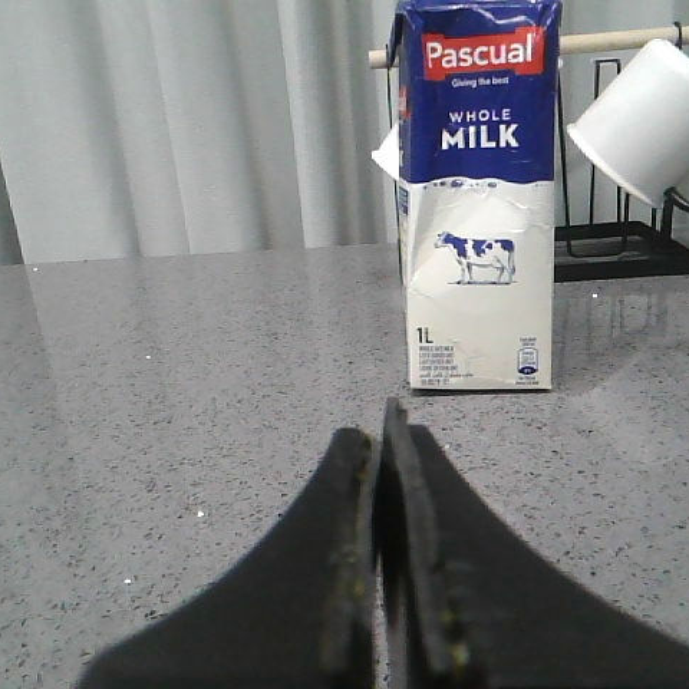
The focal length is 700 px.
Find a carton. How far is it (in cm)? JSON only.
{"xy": [480, 58], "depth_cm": 31.6}
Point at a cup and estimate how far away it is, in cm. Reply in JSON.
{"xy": [665, 114], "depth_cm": 47.5}
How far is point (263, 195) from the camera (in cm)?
72.3
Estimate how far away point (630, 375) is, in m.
0.381
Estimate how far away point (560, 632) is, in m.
0.059
